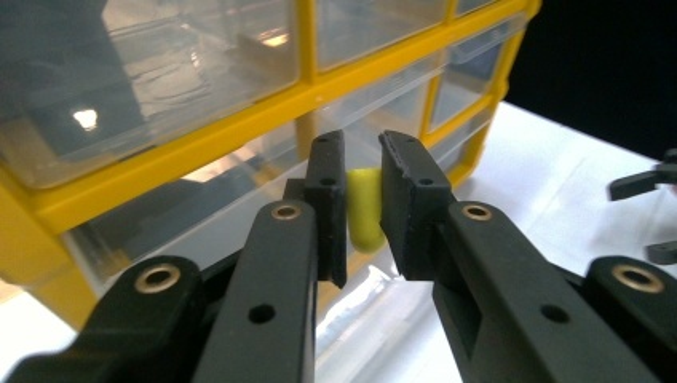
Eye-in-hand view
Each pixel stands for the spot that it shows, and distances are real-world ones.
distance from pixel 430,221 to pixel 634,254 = 16.2 in
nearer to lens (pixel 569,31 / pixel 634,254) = pixel 634,254
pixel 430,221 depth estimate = 3.3 in
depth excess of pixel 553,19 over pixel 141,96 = 27.9 in
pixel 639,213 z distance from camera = 16.2 in
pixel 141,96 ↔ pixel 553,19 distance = 39.3 in
